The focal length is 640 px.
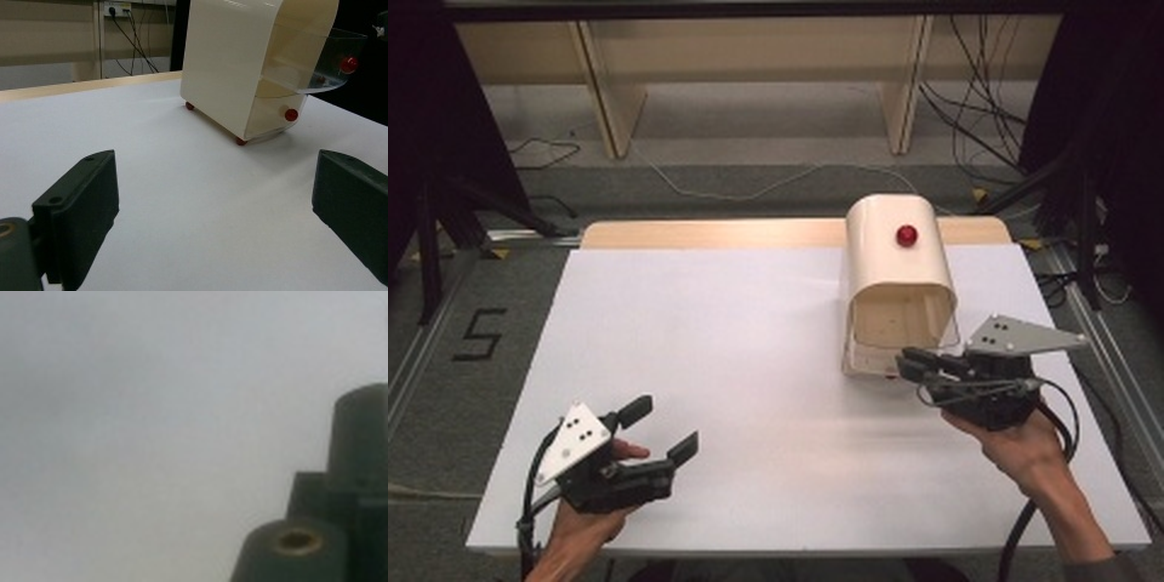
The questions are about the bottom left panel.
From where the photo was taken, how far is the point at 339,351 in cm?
39.2

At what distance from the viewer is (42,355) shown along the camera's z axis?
17.86 inches

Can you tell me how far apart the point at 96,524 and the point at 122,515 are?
0.043 feet

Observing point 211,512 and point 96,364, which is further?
point 96,364

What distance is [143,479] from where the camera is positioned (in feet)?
1.180

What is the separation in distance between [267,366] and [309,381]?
0.030m

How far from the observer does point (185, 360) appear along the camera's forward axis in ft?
1.373

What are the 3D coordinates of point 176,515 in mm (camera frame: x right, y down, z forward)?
(-7, 39, 338)

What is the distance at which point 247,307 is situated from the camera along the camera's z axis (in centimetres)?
44.4

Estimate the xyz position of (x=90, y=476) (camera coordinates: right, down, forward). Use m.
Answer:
(-0.052, 0.021, 0.370)

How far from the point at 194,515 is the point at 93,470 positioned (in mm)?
68

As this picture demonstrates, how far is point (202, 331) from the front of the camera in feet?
1.428

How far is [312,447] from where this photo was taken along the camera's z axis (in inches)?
13.58

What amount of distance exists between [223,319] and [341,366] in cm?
9.6

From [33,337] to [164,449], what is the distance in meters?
0.152

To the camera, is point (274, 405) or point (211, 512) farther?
point (274, 405)

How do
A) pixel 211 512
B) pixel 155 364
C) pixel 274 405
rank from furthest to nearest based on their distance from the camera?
1. pixel 155 364
2. pixel 274 405
3. pixel 211 512

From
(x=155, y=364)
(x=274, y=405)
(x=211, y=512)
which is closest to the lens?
(x=211, y=512)

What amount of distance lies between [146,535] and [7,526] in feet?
0.238

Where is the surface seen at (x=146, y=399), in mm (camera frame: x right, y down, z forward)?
(-26, -22, 402)

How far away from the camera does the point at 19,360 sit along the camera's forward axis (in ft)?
1.489

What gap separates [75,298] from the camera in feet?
1.614
